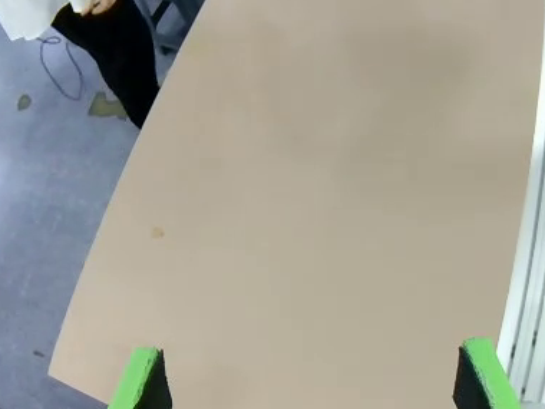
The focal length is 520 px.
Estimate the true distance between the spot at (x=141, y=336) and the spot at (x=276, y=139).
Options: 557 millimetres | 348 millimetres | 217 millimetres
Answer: 348 millimetres
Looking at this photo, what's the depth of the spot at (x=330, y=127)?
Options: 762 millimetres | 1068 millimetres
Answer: 762 millimetres
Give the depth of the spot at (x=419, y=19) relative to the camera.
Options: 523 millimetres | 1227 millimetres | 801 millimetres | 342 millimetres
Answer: 801 millimetres
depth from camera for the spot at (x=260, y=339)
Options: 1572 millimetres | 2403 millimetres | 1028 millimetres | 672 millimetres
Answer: 672 millimetres
